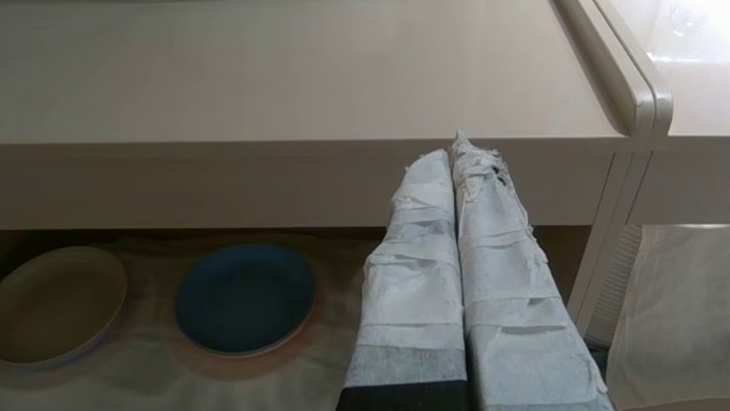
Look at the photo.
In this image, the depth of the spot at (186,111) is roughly 42 cm.
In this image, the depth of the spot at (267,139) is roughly 39 cm.
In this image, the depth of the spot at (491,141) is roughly 37 cm.
